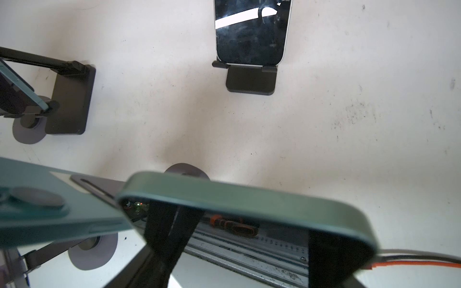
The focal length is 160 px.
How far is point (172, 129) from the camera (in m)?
0.247
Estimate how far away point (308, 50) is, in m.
0.239
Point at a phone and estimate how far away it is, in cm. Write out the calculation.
Pixel: (252, 22)
Edge pixels: (215, 33), (286, 33)
Apparent span = 286 - 215 = 71 px
Actual span ~ 9.5 cm
Depth = focal length * actual span / apparent span = 160 * 9.5 / 71 = 21.4 cm
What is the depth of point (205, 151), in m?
0.233
